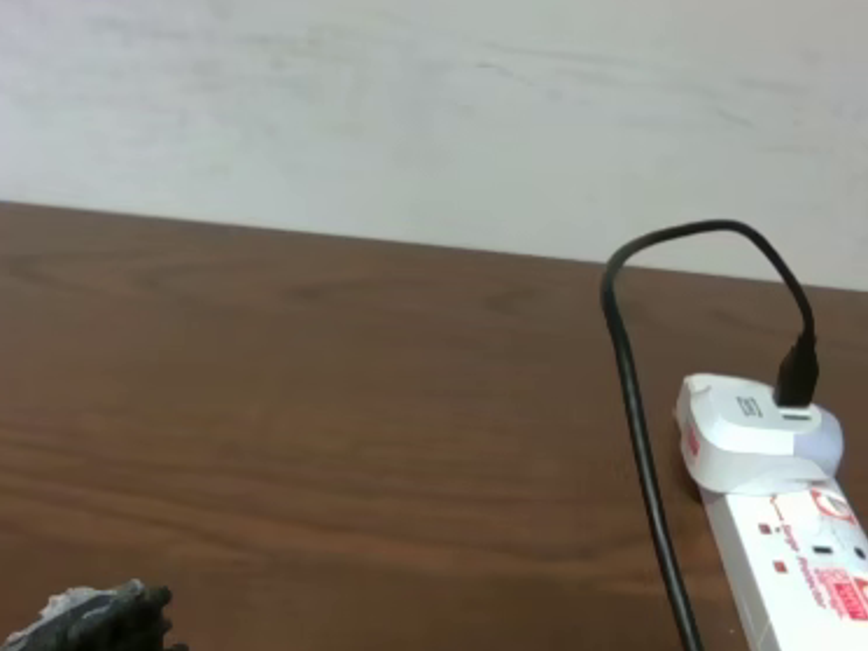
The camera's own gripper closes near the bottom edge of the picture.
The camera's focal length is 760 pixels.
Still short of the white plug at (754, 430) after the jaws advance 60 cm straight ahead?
No.
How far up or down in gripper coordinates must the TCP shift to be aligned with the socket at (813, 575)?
The up/down move of the end effector in its own frame that lines it up with the socket at (813, 575) is 13.4 cm down.
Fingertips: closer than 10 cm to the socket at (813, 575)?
No.
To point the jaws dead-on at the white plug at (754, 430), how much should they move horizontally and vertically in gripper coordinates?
You'd move 10.3 cm to the right and 9.7 cm down.
